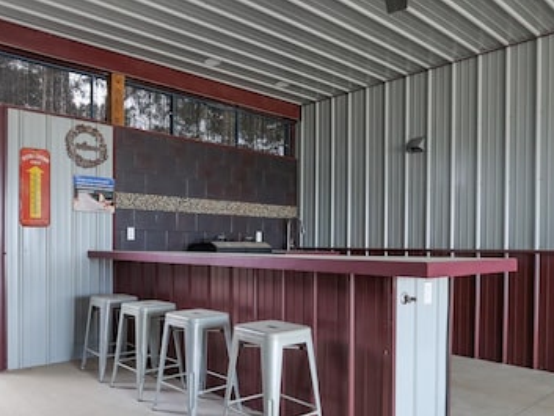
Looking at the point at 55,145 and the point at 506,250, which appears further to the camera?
the point at 506,250

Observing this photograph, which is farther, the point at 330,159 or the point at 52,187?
the point at 330,159

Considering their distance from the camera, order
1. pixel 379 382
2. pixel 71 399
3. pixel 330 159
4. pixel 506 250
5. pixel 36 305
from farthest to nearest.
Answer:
1. pixel 330 159
2. pixel 506 250
3. pixel 36 305
4. pixel 71 399
5. pixel 379 382

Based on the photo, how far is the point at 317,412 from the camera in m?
2.80

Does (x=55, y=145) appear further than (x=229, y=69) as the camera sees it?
No

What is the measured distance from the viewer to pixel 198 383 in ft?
10.5

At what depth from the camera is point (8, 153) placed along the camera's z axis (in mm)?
4249

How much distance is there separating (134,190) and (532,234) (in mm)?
4270

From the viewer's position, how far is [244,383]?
3576 millimetres

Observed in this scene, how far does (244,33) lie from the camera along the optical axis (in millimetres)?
4985

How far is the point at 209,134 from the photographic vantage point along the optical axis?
6.28 meters

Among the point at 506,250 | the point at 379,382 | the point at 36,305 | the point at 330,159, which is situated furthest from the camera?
the point at 330,159

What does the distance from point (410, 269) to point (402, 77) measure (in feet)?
14.7

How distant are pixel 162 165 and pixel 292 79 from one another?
2.10m

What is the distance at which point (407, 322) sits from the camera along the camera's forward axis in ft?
9.52

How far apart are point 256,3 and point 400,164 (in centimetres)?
293

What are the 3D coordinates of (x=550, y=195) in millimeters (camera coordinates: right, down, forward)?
(2664, -89, 5269)

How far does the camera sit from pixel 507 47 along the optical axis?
565 centimetres

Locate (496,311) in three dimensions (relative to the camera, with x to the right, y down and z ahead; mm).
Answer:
(2329, 1154, 5490)

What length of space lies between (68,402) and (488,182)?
4.87m

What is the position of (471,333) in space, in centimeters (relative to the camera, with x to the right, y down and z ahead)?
(215, 145, 565)

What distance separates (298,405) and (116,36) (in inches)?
157

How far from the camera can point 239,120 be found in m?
6.73
